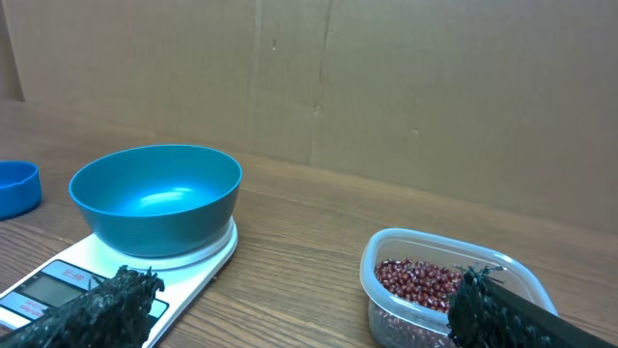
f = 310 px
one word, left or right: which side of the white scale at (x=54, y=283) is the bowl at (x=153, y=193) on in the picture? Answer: right
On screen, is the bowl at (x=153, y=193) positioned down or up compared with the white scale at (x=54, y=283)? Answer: up
